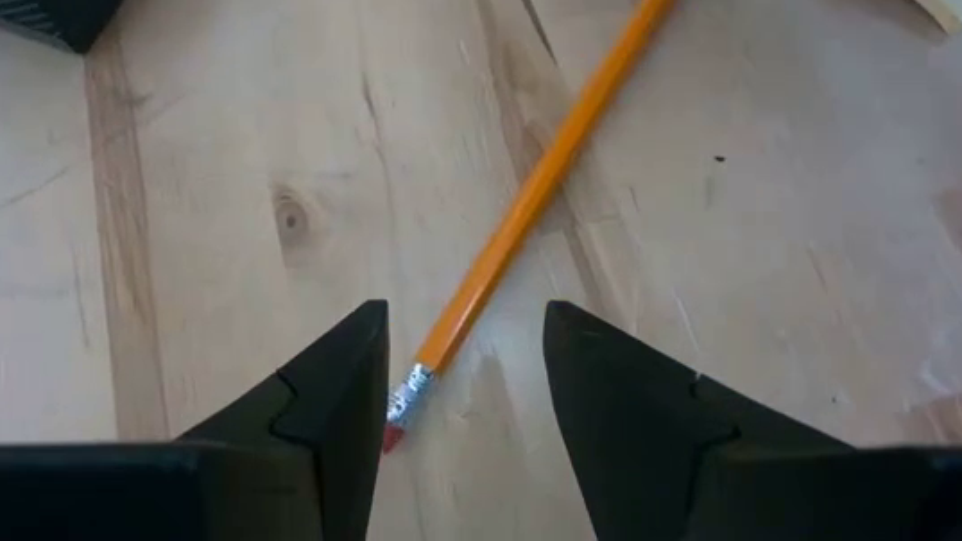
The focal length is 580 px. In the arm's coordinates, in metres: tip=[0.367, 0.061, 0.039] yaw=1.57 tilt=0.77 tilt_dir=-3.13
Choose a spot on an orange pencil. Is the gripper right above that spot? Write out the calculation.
Orange pencil: pixel (473, 292)
Spot straight below the gripper: (462, 357)
Offset right in the image: about 0.003 m
Offset up in the image: about 0.015 m
Image right, in the arm's axes = (cos(yaw), sin(yaw)) = (cos(1.57), sin(1.57)) = (0.001, 1.000)
Image up, in the arm's axes = (-sin(yaw), cos(yaw)) = (-1.000, 0.001)
Move = offset right * image right + offset up * image up = 0.003 * (0.001, 1.000) + 0.015 * (-1.000, 0.001) = (-0.015, 0.003) m
Goal = tip + move = (0.367, 0.061) + (-0.015, 0.003) = (0.352, 0.064) m
Length of the move = sqrt((-0.015)^2 + 0.003^2) = 0.015 m
Lined up (within 0.02 m)? 0.015 < 0.02, so yes
